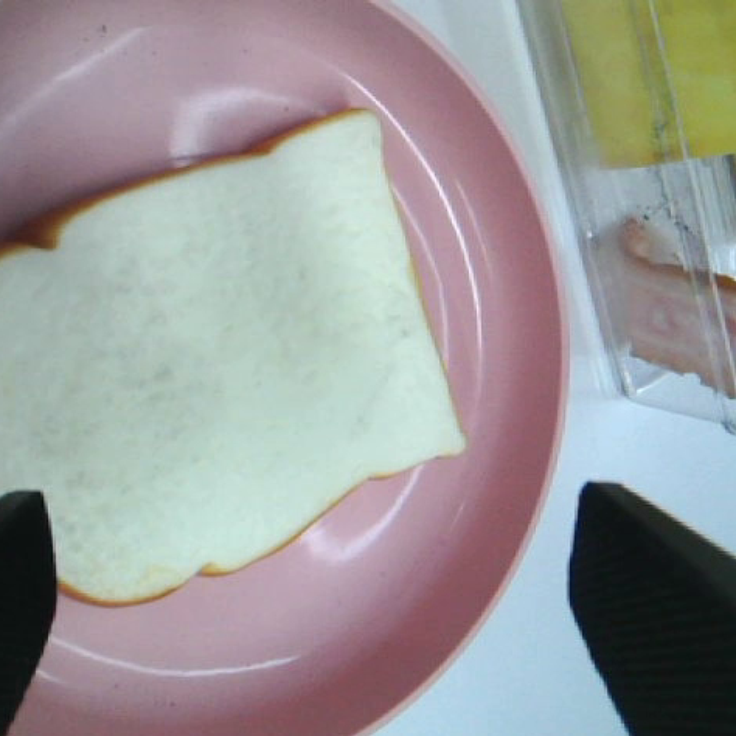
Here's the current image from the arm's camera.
Prompt: From the jaws, how far left or right is the pink plate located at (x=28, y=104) (millimeters)? Reply in plain English.
Response: It's 65 mm to the left.

Prompt: Along the gripper's forward direction, how far do the fingertips have left to the pink plate (millimeters)? Reply in plain English.
Response: Approximately 88 mm.

Prompt: What's the approach-axis offset to the bread slice located at (x=215, y=357) from the fingertips (millimeters)? Reply in plain English.
Response: 74 mm from the fingertips.

Prompt: Right or left: which way to slide the gripper toward the bread slice located at (x=215, y=357)? Reply in plain English.
Response: Left, I think.

